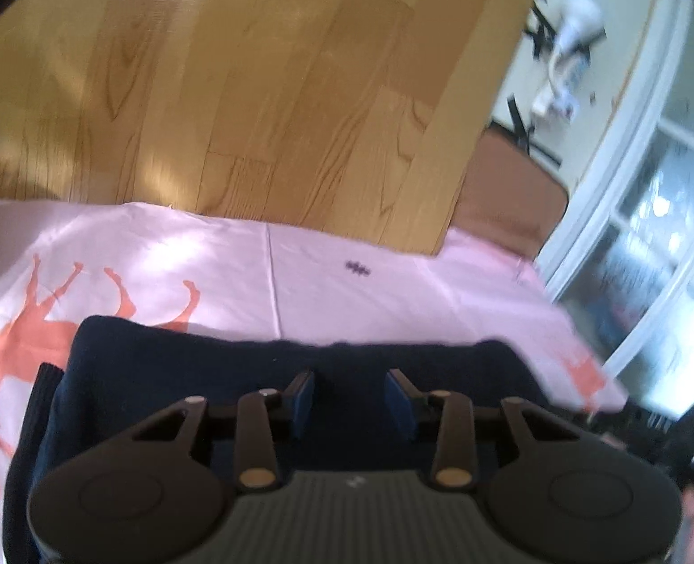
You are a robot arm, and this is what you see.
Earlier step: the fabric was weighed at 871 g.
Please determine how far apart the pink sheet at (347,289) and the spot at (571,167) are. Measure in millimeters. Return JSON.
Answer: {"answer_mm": 536}
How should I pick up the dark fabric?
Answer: Pinch a raised fold along its top edge and lift slowly, so the sheet beneath isn't dragged along.
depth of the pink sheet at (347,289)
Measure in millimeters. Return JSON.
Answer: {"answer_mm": 322}
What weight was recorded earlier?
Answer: 871 g
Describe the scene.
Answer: A dark piece of fabric lies on a pale pink sheet with orange animal-like prints, just beyond the open black gripper. Behind it stands a wood-grain panel, with a brown padded shape beside it. A white-framed window or glass door lets in light on the right.
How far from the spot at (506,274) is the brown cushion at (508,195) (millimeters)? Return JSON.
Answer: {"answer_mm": 133}
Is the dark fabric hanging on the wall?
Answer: No, it's lying on the pale pink sheet.
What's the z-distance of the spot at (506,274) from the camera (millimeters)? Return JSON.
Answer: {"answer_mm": 516}
